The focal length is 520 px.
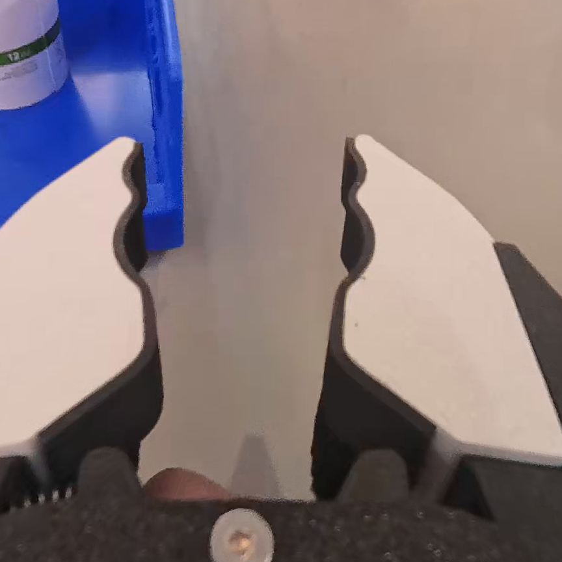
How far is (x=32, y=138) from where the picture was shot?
27.0 centimetres

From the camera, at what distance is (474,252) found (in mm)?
92

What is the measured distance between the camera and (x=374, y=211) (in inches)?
3.90

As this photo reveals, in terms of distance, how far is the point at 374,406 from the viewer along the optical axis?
73 millimetres

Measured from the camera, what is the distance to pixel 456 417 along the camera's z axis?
70 mm

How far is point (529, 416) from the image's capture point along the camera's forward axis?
0.231 ft
